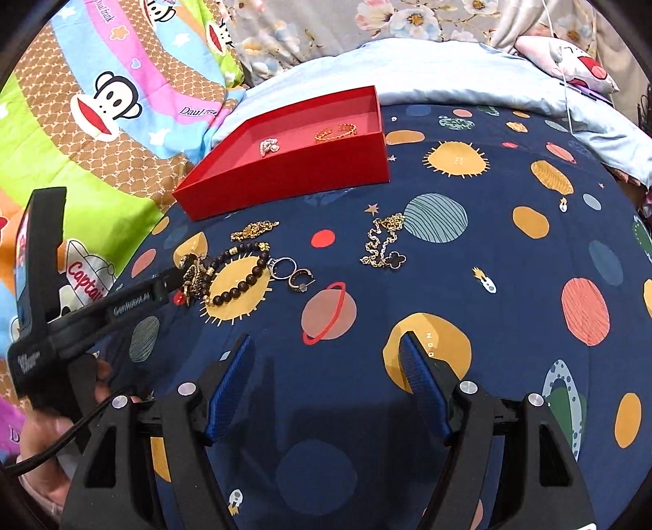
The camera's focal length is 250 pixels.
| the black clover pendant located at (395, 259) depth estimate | 162 mm |
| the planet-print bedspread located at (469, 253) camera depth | 147 mm |
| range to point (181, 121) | 468 mm |
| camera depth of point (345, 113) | 363 mm |
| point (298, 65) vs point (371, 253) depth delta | 714 mm |
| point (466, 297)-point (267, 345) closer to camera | point (466, 297) |
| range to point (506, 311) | 116 mm |
